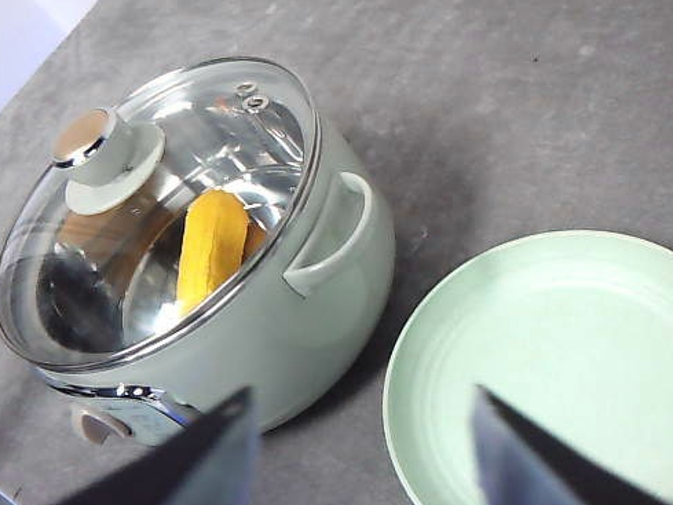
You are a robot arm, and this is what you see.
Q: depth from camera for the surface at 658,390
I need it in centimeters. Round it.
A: 32 cm
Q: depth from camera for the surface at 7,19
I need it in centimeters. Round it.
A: 104 cm
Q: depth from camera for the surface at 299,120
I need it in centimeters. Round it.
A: 39 cm
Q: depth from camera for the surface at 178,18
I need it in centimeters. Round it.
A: 89 cm
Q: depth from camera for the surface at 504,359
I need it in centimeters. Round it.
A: 37 cm
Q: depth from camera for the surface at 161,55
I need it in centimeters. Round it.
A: 84 cm
